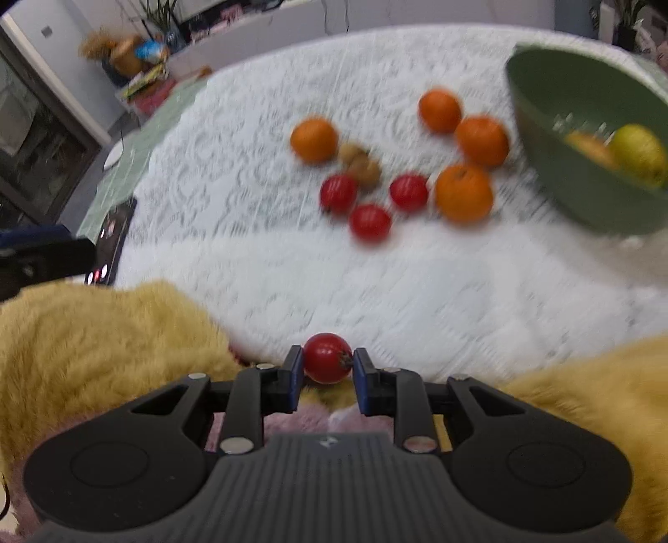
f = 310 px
<question>To get to the bowl at pixel [560, 91] in this view, which way must the small red tomato at pixel [328, 355] slide, left or right?</question>
<answer>right</answer>
<question>Destination is the orange at pixel [314, 140]. Moving the small red tomato at pixel [328, 355] there: closer to the camera or farther from the camera?</question>
<answer>farther</answer>
<question>The orange at pixel [314, 140] stays put; if you carried the bowl at pixel [560, 91] there, would you move it right or left across the image?</question>
<answer>left</answer>
<question>Does the red fruit at pixel [337, 193] have to move farther from or closer to the camera to get to the small red tomato at pixel [328, 355]?</question>
<answer>closer</answer>
<question>Where is the small red tomato at pixel [328, 355] vertically in the frame compared to the orange at pixel [314, 140], up or down?</question>
<answer>down</answer>
<question>To place the bowl at pixel [560, 91] at the red fruit at pixel [337, 193], which direction across the image would it travel, left or right?</question>
<answer>left</answer>
<question>In this photo, would you say the bowl at pixel [560, 91] is down or up from the red fruit at pixel [337, 193]?</question>
<answer>up</answer>
<question>Check this for me: is the red fruit at pixel [337, 193] narrower than 10 mm? True or false?</question>
<answer>false</answer>
